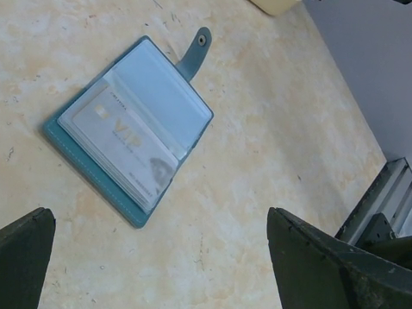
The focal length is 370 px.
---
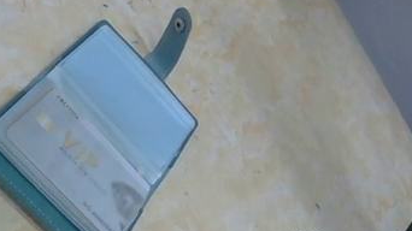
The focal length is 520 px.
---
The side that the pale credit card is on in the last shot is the left.
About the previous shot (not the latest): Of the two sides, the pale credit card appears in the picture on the left.
